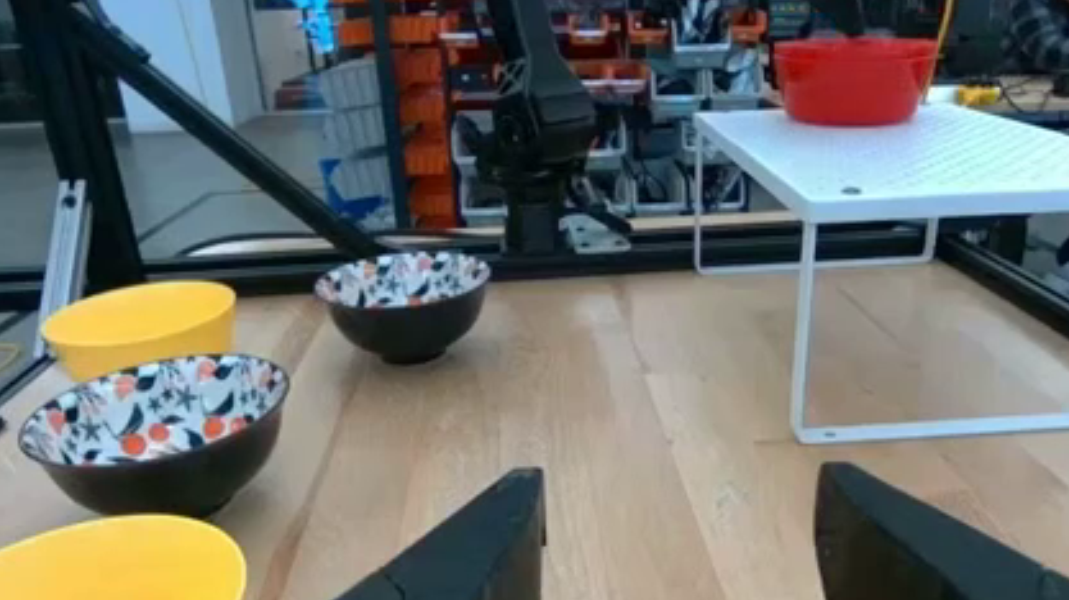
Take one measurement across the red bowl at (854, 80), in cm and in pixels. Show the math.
Actual size ≈ 10.8 cm
Edge pixels: (780, 82), (926, 82)
Apparent size = 926 - 780 = 146 px
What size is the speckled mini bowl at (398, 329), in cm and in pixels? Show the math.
Actual size ≈ 9.8 cm
Edge pixels: (329, 307), (480, 307)
Apparent size = 480 - 329 = 151 px
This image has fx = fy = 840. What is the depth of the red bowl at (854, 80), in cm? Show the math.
Depth = focal length × actual size / apparent size = 840 × 10.8 / 146 = 62.1 cm
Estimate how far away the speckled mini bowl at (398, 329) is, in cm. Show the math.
Depth = focal length × actual size / apparent size = 840 × 9.8 / 151 = 54.5 cm
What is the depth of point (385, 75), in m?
2.623
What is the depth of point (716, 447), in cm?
46.2
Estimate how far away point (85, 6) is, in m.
0.644
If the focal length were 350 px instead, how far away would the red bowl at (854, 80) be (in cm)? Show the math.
Depth = focal length × actual size / apparent size = 350 × 10.8 / 146 = 25.9 cm
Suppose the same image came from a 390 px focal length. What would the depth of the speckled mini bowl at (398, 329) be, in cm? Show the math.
Depth = focal length × actual size / apparent size = 390 × 9.8 / 151 = 25.3 cm
